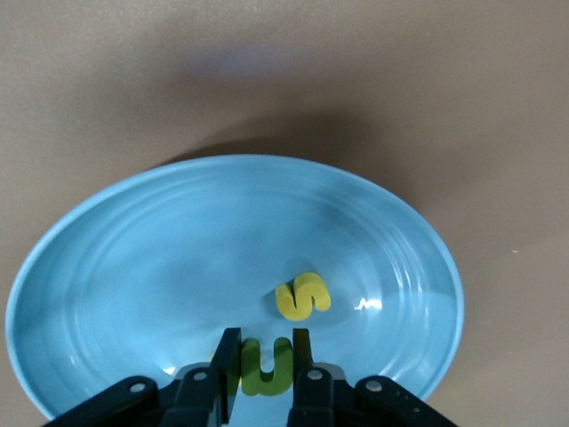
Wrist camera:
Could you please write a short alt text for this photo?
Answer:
A black gripper holds a green letter-shaped piece over a blue dish that has a yellow curvy piece in it.
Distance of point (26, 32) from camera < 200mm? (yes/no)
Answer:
yes
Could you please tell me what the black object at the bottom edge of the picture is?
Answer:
A robotic gripper
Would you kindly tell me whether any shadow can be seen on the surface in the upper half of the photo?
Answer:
Yes, there is a dark shadow on the surface in the upper half of the photo.
